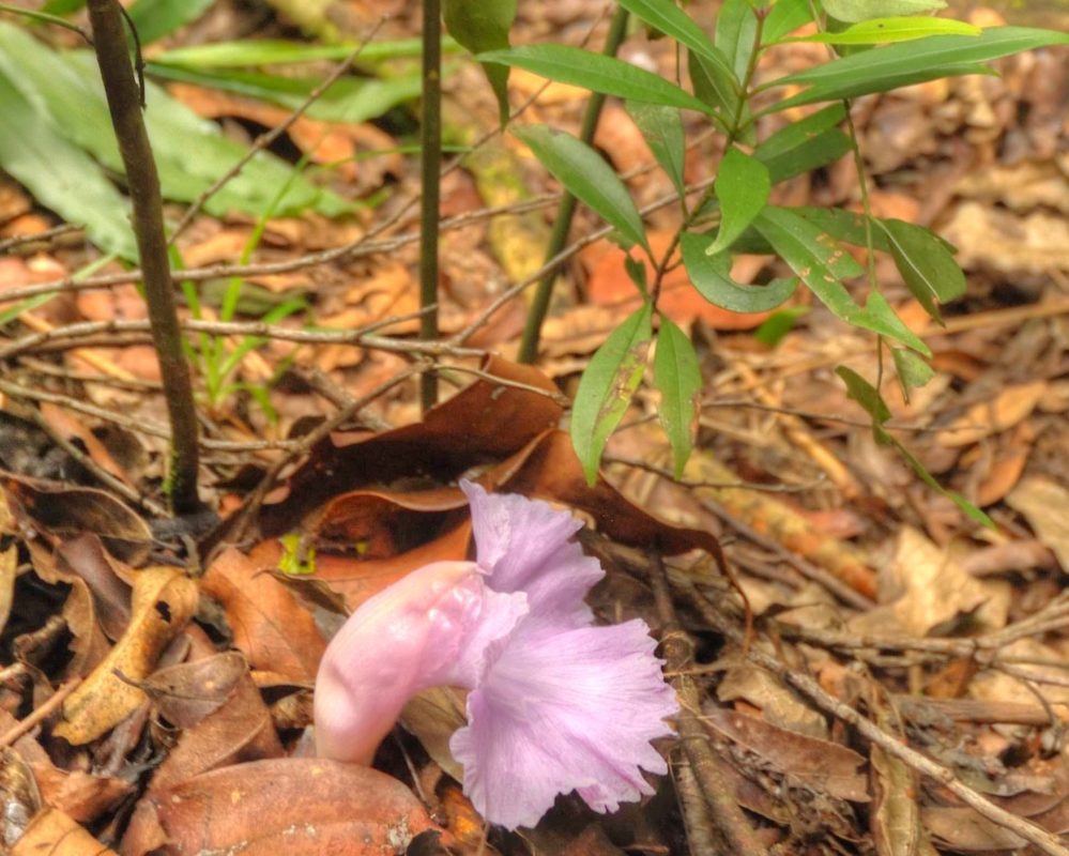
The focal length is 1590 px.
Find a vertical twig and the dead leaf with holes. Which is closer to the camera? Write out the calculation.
Vertical twig: at (567, 202), depth ≈ 40.1 cm
Dead leaf with holes: at (131, 655), depth ≈ 32.7 cm
Comparison: 32.7 < 40.1
Closer: dead leaf with holes
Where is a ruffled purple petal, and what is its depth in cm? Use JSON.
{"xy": [563, 720], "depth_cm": 30.5}
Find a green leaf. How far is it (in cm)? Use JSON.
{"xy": [595, 73], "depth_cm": 31.8}
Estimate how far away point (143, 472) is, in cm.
39.2
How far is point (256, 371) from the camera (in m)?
0.493
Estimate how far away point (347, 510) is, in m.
0.359
